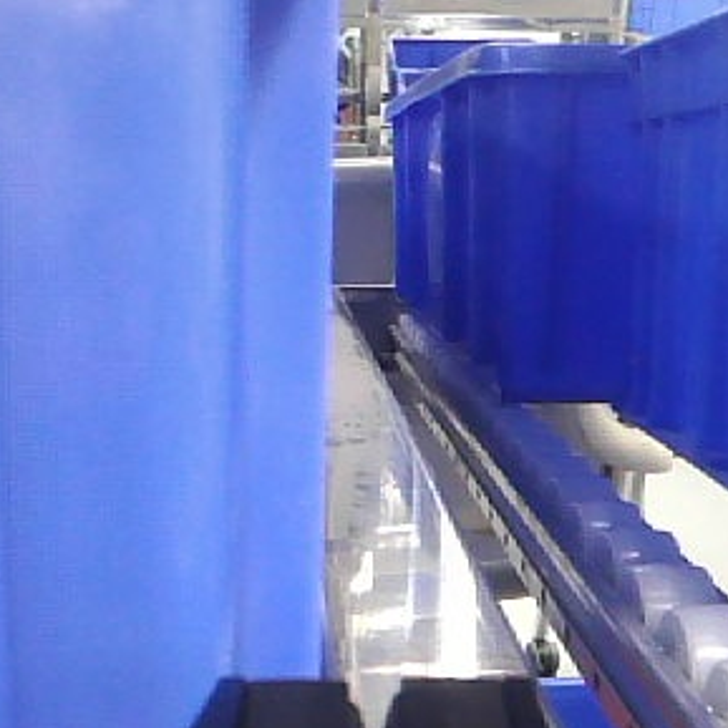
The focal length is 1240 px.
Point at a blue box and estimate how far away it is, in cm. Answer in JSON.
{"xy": [517, 139], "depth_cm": 59.2}
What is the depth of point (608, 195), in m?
0.580
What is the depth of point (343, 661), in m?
0.307
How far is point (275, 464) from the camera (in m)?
0.182
